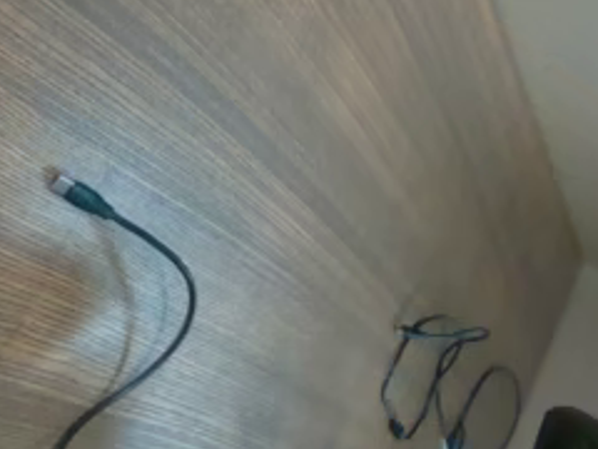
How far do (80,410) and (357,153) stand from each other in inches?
9.74

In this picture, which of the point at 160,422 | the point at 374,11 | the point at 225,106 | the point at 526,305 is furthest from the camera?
the point at 526,305

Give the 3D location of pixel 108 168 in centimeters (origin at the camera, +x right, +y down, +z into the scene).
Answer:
(-8.3, -2.4, 34.4)

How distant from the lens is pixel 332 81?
47.9 cm

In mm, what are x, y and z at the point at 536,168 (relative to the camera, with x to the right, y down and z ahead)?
(236, -59, 873)

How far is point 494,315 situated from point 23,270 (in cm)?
66.7

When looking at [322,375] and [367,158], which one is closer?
[367,158]

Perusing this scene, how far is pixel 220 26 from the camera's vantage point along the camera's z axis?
1.240 ft

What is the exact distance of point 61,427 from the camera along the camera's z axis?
0.37m

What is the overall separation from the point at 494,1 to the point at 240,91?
1.028 ft

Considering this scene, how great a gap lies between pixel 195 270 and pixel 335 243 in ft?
0.48

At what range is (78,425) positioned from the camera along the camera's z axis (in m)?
0.38

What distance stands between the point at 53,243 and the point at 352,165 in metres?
0.25

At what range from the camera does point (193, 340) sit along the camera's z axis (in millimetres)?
442

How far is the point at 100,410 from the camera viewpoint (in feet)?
1.29

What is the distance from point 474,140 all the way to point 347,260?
194mm

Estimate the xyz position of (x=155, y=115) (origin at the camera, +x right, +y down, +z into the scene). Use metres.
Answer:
(-0.065, -0.049, 0.359)

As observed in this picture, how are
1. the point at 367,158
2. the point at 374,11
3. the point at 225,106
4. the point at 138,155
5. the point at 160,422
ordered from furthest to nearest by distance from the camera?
the point at 367,158
the point at 374,11
the point at 160,422
the point at 225,106
the point at 138,155

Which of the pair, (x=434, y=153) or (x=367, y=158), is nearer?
(x=367, y=158)

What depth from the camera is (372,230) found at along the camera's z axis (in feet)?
1.93

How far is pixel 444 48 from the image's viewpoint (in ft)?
1.96

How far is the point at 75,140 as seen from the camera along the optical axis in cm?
32.2

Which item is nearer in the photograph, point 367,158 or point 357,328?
point 367,158
